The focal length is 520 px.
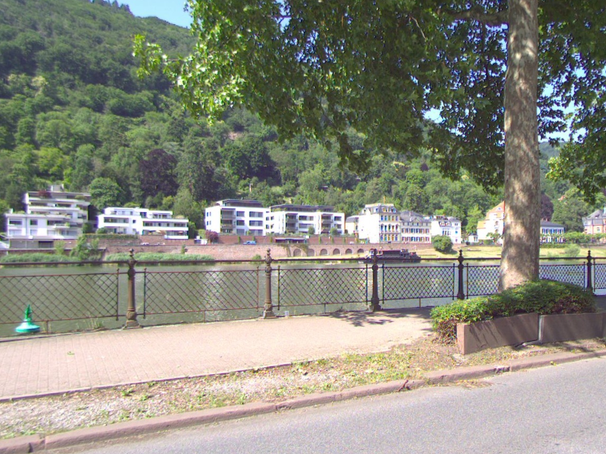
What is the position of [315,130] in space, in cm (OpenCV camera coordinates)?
(23, -164, 917)

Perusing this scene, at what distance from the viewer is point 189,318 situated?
951 cm

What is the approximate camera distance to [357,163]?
33.4ft

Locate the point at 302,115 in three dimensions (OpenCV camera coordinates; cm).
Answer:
(0, -192, 930)

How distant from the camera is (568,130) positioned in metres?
22.0

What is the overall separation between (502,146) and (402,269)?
12.6 feet

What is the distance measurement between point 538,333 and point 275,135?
18.2 ft

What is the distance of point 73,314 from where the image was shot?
8.65 metres

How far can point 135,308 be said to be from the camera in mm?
9171

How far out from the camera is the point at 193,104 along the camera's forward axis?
8.59m

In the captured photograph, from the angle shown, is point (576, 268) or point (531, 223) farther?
point (576, 268)

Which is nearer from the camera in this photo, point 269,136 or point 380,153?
point 269,136

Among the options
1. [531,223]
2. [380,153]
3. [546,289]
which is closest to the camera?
[546,289]

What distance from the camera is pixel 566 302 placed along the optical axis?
8.03 m

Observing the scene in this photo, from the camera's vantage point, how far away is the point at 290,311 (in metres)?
10.5

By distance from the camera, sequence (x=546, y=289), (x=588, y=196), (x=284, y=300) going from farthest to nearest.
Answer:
(x=588, y=196), (x=284, y=300), (x=546, y=289)

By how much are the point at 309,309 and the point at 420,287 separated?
2.90 m

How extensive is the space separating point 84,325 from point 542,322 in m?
7.34

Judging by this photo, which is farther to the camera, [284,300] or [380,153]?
[380,153]

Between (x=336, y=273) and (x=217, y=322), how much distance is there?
9.55 feet

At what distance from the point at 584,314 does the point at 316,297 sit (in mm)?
5028

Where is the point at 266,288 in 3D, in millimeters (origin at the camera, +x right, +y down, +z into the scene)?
(-698, 1151, 10111)

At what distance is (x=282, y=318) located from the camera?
9.65 meters
